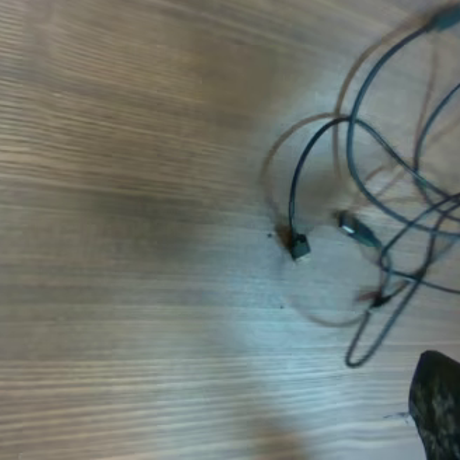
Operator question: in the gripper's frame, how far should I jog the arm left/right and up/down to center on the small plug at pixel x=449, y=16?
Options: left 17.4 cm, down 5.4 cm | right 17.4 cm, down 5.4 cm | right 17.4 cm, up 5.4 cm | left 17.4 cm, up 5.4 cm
right 17.4 cm, up 5.4 cm

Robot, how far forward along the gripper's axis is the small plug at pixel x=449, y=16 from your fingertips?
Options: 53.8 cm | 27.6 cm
27.6 cm

